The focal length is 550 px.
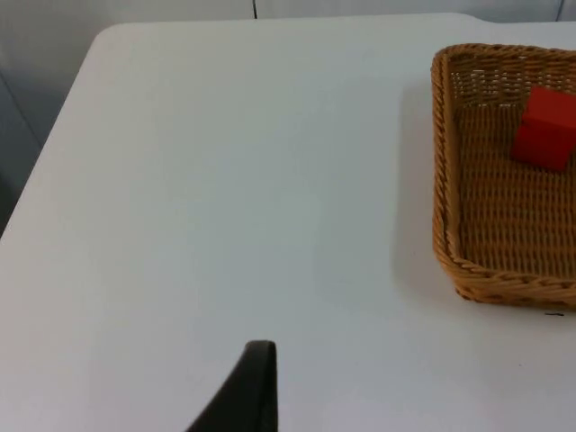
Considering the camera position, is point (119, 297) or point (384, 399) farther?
point (119, 297)

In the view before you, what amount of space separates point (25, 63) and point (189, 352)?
59.1 cm

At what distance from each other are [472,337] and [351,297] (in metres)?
0.098

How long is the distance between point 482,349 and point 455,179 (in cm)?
14.5

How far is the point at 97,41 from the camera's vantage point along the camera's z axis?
0.731m

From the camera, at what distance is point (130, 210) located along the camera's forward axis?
0.533 m

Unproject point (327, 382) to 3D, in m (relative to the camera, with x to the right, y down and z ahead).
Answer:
(0.026, 0.116, 0.411)

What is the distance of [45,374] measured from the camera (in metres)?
0.428

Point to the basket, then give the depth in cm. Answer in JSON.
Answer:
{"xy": [441, 180], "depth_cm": 44.9}

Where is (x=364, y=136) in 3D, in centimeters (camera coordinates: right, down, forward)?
(7.6, -9.5, 58.2)

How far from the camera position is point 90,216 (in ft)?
1.742

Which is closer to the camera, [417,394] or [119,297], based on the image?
[417,394]

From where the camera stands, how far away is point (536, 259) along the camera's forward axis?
17.96 inches

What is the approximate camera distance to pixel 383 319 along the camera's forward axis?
0.442 m

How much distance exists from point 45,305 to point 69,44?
46.3 cm

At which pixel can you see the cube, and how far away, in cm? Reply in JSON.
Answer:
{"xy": [544, 130], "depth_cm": 48.4}

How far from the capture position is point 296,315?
0.448 metres

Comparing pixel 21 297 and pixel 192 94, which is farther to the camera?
pixel 192 94

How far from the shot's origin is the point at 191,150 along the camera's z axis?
0.583m
